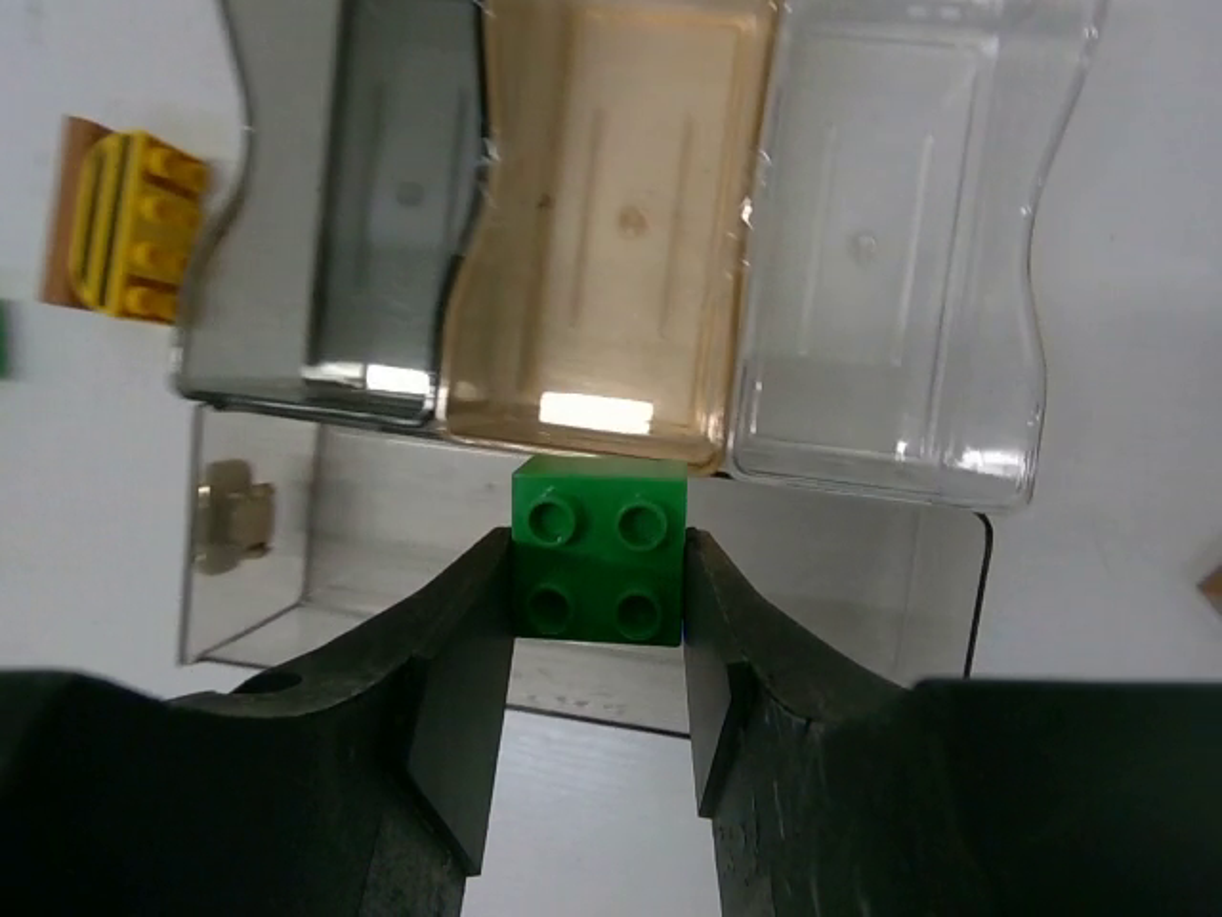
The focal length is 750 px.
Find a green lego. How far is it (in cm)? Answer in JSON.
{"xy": [600, 524], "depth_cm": 13.6}
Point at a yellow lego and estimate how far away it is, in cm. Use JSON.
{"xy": [138, 218], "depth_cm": 25.1}
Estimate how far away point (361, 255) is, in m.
0.273
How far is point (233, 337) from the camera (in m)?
0.227
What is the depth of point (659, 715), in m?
0.274
